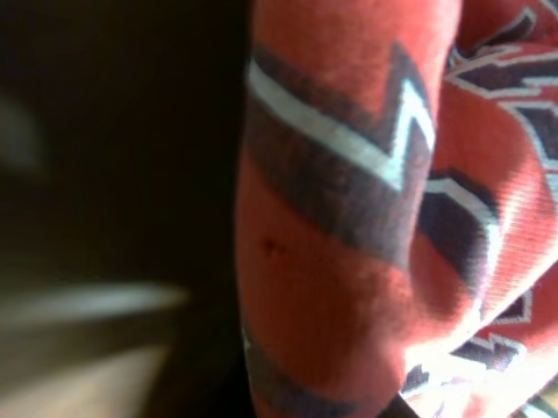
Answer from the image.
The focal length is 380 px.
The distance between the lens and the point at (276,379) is 2.4 inches.
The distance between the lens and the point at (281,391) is 2.4 inches.
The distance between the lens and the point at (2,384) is 2.8 inches.
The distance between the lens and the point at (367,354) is 2.4 inches.
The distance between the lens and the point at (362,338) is 2.4 inches.
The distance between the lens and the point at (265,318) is 2.5 inches.
